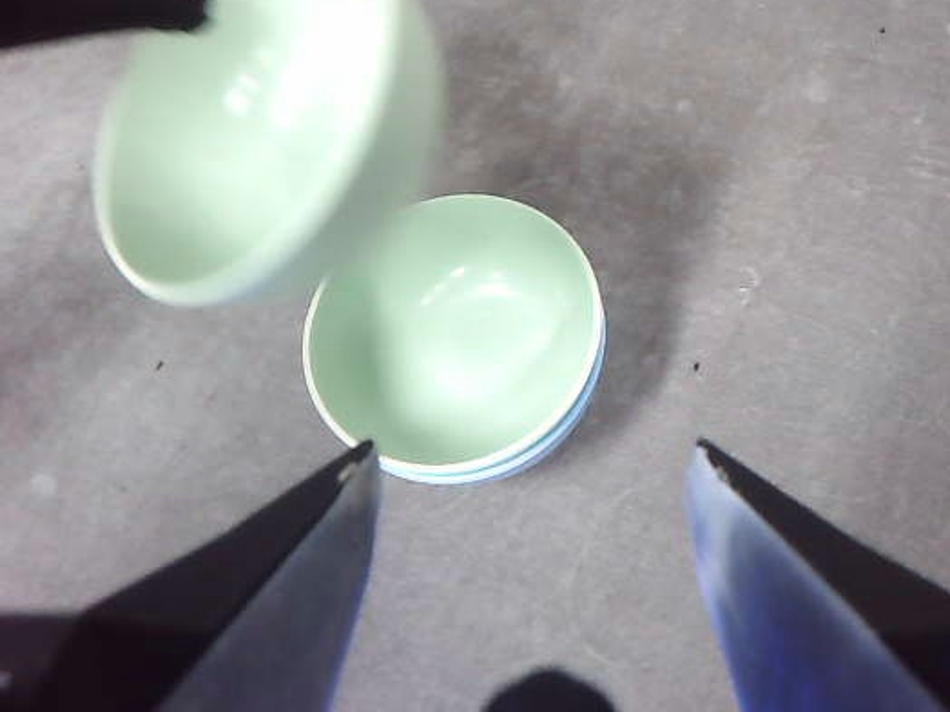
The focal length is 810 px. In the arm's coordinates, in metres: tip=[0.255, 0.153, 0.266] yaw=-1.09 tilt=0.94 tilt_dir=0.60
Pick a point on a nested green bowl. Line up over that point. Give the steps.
Nested green bowl: at (454, 328)
Going straight down, the gripper lands at: (626, 682)
Gap right in the picture ≈ -0.081 m
Gap up in the picture ≈ 0.167 m
Picture right, in the arm's axes = (cos(yaw), sin(yaw)) = (cos(-1.09), sin(-1.09)) = (0.462, -0.887)
Picture up, in the arm's axes = (-sin(yaw), cos(yaw)) = (0.887, 0.462)
Move = gap right * picture right + gap up * picture up = -0.081 * (0.462, -0.887) + 0.167 * (0.887, 0.462) = (0.111, 0.149) m
New position = tip + move = (0.255, 0.153) + (0.111, 0.149) = (0.366, 0.302) m
Distance to move = sqrt(0.111^2 + 0.149^2) = 0.186 m
Lined up already (within 0.02 m)? 0.186 >= 0.02, so no
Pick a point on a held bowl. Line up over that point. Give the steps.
Held bowl: at (261, 109)
Going straight down, the gripper lands at: (626, 682)
Gap right in the picture ≈ -0.130 m
Gap up in the picture ≈ 0.198 m
Picture right, in the arm's axes = (cos(yaw), sin(yaw)) = (cos(-1.09), sin(-1.09)) = (0.462, -0.887)
Picture up, in the arm's axes = (-sin(yaw), cos(yaw)) = (0.887, 0.462)
Move = gap right * picture right + gap up * picture up = -0.130 * (0.462, -0.887) + 0.198 * (0.887, 0.462) = (0.116, 0.207) m
New position = tip + move = (0.255, 0.153) + (0.116, 0.207) = (0.371, 0.360) m
Distance to move = sqrt(0.116^2 + 0.207^2) = 0.237 m
Lined up already (within 0.02 m)? 0.237 >= 0.02, so no
